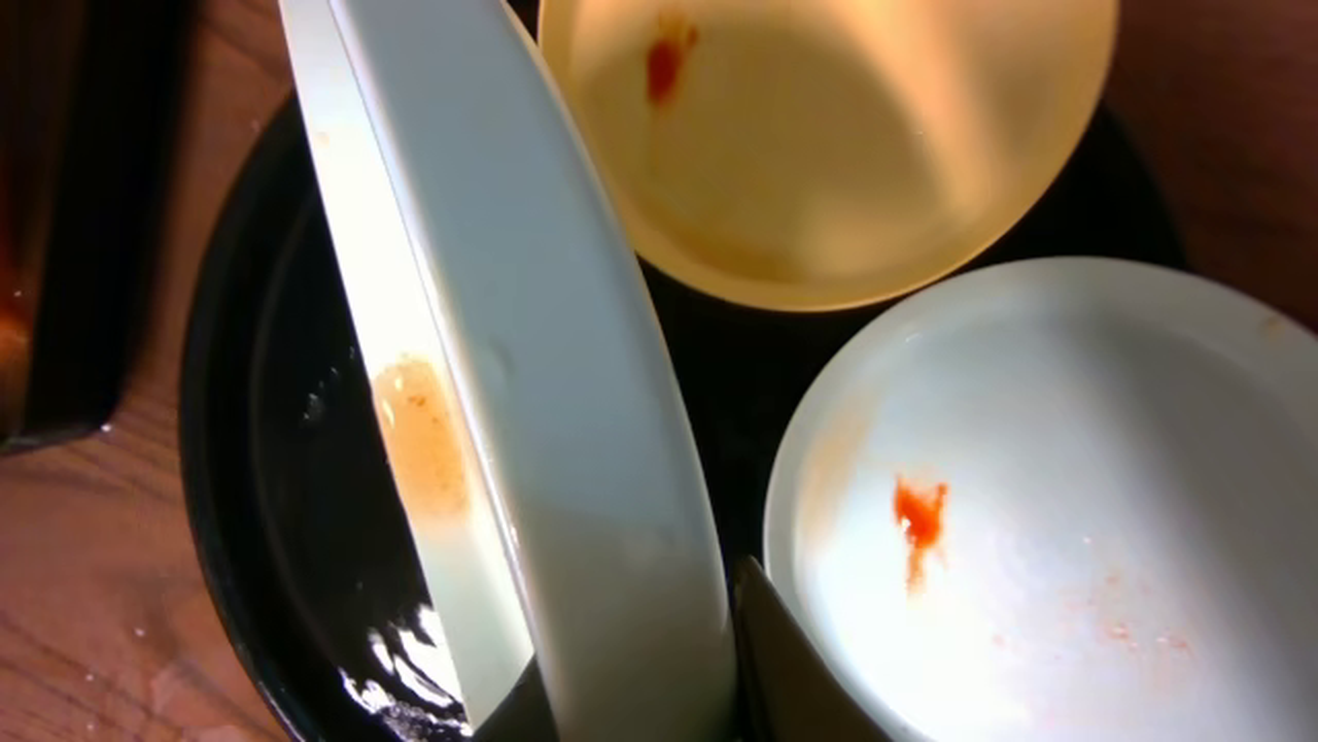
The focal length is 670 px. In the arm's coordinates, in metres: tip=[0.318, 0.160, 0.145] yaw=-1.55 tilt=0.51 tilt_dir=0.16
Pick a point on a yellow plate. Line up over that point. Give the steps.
Yellow plate: at (826, 143)
Going straight down, the gripper lands at: (651, 613)
Gap right in the picture: about 0.051 m
Gap up in the picture: about 0.128 m
Picture right, in the arm's axes = (cos(yaw), sin(yaw)) = (cos(-1.55), sin(-1.55)) = (0.021, -1.000)
Picture up, in the arm's axes = (-sin(yaw), cos(yaw)) = (1.000, 0.021)
Move = gap right * picture right + gap up * picture up = 0.051 * (0.021, -1.000) + 0.128 * (1.000, 0.021) = (0.129, -0.048) m
Goal = tip + move = (0.318, 0.160) + (0.129, -0.048) = (0.447, 0.112) m
Length of the move = sqrt(0.129^2 + (-0.048)^2) = 0.138 m
Lined up to begin with (within 0.02 m)? 0.138 >= 0.02, so no
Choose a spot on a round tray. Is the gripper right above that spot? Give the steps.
Round tray: at (235, 431)
Going straight down, the gripper lands at: (651, 613)
Gap right in the picture: about -0.175 m
Gap up in the picture: about 0.022 m
Picture right, in the arm's axes = (cos(yaw), sin(yaw)) = (cos(-1.55), sin(-1.55)) = (0.021, -1.000)
Picture up, in the arm's axes = (-sin(yaw), cos(yaw)) = (1.000, 0.021)
Move = gap right * picture right + gap up * picture up = -0.175 * (0.021, -1.000) + 0.022 * (1.000, 0.021) = (0.018, 0.175) m
Goal = tip + move = (0.318, 0.160) + (0.018, 0.175) = (0.336, 0.335) m
Length of the move = sqrt(0.018^2 + 0.175^2) = 0.176 m
Lined up (within 0.02 m)? 0.176 >= 0.02, so no
